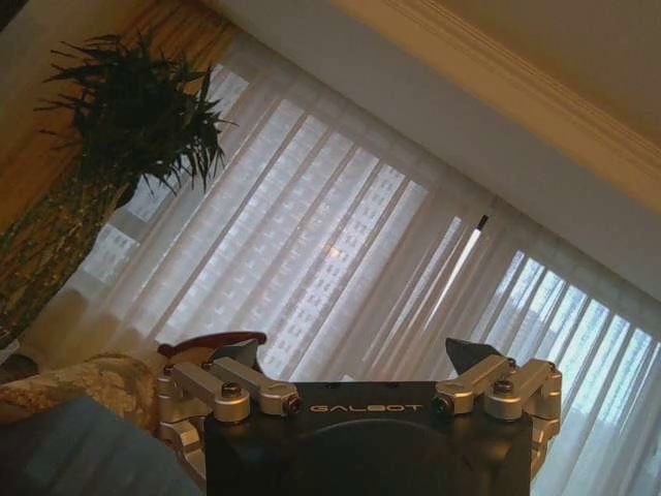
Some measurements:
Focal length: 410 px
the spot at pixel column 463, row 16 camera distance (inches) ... 65.0
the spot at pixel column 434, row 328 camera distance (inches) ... 96.2
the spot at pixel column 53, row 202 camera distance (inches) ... 61.5
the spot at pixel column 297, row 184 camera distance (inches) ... 96.5
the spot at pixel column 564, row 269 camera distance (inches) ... 101.2
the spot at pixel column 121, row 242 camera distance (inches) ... 91.7
